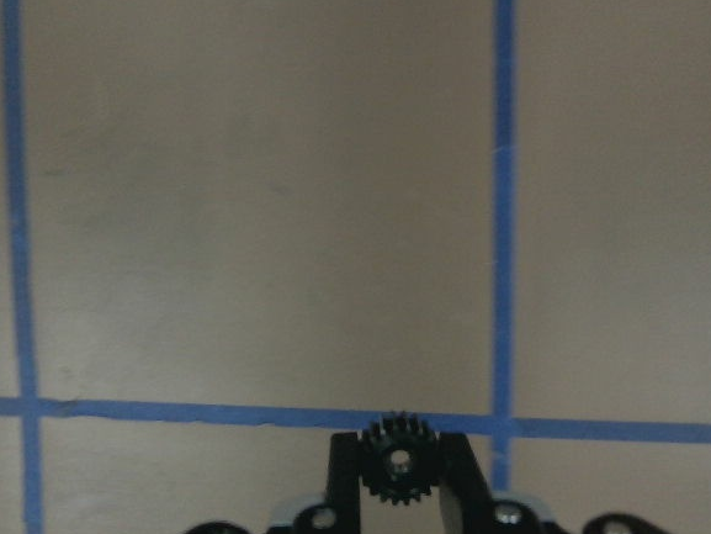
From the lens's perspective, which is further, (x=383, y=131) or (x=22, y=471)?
(x=22, y=471)

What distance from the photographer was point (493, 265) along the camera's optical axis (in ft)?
0.910

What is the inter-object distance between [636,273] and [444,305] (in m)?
0.093

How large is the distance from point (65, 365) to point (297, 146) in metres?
0.162

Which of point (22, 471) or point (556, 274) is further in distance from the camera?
point (22, 471)

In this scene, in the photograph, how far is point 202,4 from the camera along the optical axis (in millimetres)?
272

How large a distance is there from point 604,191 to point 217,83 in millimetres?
192

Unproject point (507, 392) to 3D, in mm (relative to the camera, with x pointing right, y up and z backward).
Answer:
(75, -62, -283)

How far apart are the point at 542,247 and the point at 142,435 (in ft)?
0.725

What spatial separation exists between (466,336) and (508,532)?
0.576 feet

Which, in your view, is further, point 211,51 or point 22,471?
point 22,471

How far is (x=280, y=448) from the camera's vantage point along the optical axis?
29.0 cm

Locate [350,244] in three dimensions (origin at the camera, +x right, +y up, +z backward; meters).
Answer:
(-0.002, 0.011, -0.279)

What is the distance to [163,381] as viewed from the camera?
290mm

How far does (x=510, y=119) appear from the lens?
27.1cm

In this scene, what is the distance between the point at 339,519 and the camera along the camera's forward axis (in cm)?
11.3

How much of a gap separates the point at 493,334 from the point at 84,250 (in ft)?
0.678

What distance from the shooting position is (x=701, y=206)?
0.271m

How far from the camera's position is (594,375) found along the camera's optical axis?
28.0 cm

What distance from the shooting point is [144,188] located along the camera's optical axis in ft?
0.923

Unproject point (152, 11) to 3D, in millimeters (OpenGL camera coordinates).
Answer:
(-97, 122, -274)
